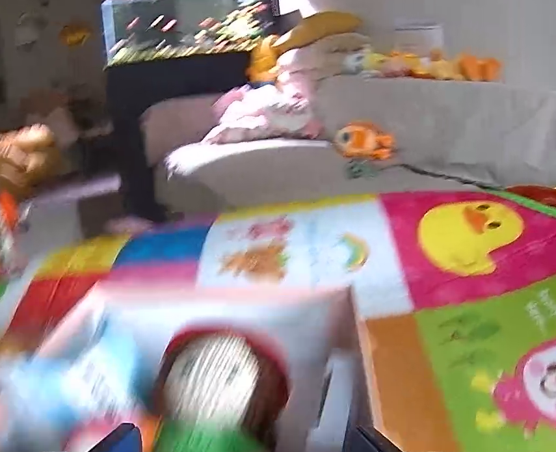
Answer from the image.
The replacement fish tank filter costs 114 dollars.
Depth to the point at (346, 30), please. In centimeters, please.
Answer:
About 192.9 centimeters
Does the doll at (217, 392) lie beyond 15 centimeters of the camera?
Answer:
Yep
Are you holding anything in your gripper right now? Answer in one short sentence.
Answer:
No, my gripper doesn't appear to be holding anything.
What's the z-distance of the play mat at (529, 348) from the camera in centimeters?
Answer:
About 32.4 centimeters
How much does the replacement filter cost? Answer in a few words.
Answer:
114 dollars
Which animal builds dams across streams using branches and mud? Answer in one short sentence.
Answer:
Beavers build dams out of branches and mud.
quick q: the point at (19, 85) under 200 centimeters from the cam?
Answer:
Nope
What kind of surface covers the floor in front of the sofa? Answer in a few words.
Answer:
A colourful patterned play mat
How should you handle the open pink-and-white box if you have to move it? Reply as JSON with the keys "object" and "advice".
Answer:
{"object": "open pink-and-white box", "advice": "Keep it level and move it slowly so that nothing inside tips out."}
